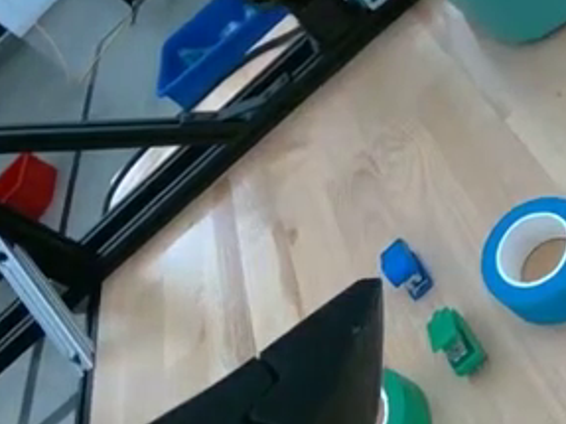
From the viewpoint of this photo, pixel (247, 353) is 0.47 meters away.
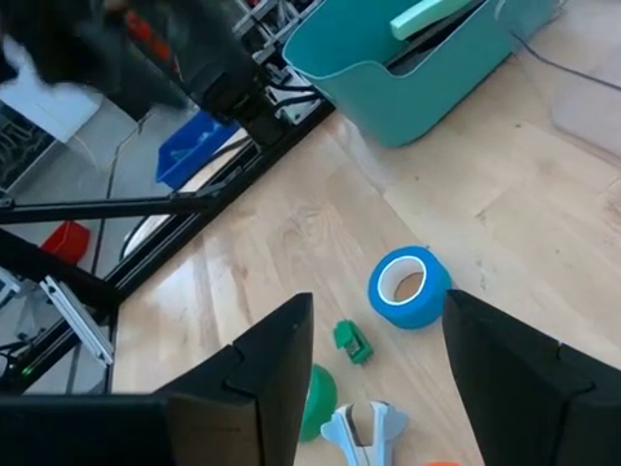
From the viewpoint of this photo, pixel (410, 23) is 0.49 meters away.
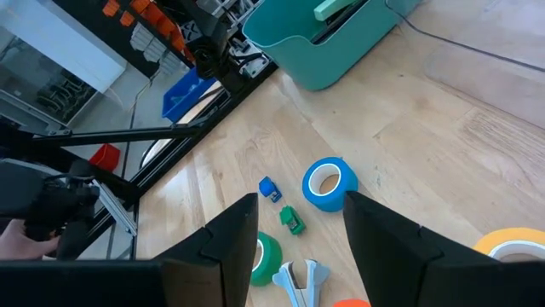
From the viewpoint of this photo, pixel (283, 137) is 0.45 meters away.
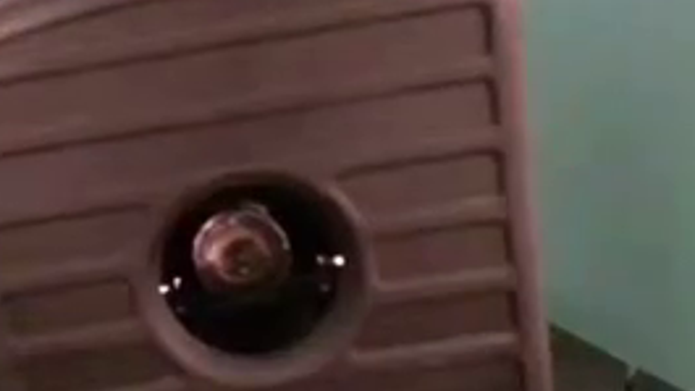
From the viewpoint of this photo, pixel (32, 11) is 0.05 meters away.
